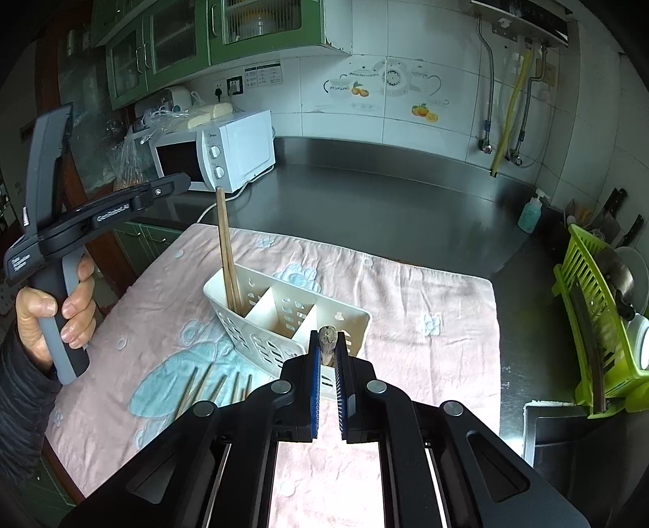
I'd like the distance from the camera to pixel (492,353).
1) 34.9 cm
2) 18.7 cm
1
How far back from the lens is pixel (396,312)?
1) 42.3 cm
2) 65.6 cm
1
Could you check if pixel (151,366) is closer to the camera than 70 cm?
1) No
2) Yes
2
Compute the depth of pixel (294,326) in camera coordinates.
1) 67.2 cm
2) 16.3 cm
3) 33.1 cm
3
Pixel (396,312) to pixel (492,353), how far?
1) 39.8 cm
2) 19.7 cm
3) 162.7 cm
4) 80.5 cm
2
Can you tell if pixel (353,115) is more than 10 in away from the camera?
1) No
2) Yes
2
